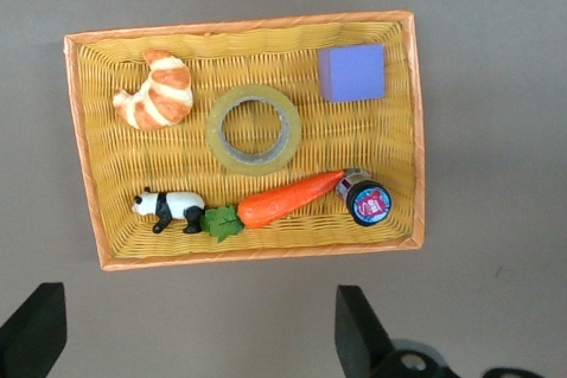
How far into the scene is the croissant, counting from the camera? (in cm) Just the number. 53.7
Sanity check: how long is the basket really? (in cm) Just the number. 40.0
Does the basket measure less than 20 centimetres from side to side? no
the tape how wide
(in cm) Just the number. 11.1
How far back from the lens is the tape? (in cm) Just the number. 55.4
